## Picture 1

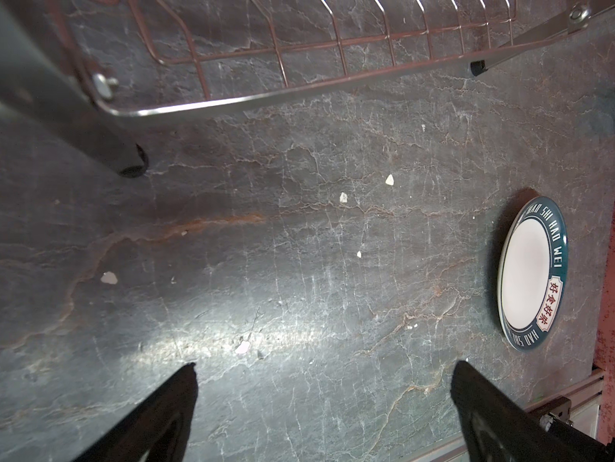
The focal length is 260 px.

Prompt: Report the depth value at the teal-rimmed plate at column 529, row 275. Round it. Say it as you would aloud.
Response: Thirty-two centimetres

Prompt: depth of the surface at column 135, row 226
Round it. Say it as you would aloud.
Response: Fourteen centimetres

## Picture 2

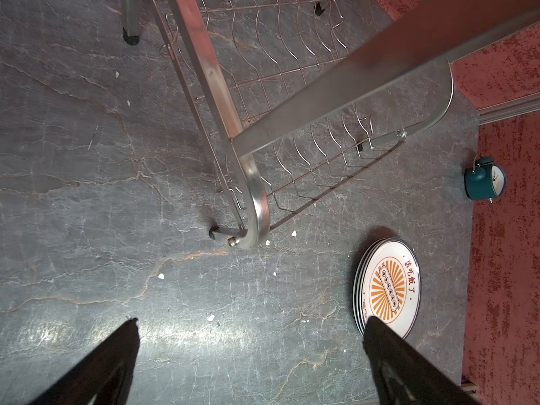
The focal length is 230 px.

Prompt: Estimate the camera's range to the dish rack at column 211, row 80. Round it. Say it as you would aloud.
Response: Thirteen centimetres

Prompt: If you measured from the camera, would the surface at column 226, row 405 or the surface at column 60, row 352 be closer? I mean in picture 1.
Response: The surface at column 60, row 352

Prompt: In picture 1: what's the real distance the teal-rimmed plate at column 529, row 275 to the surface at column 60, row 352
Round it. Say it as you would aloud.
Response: Forty-five centimetres

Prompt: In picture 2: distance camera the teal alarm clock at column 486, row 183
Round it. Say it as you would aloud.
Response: Sixty-two centimetres

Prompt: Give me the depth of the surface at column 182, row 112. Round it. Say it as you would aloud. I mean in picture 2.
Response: Twenty-seven centimetres

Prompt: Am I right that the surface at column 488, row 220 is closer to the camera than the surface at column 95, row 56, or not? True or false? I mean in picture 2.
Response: False

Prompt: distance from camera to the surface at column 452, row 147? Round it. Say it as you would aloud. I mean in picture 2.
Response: Sixty-four centimetres

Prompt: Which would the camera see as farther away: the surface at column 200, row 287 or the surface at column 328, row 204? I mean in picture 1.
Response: The surface at column 328, row 204

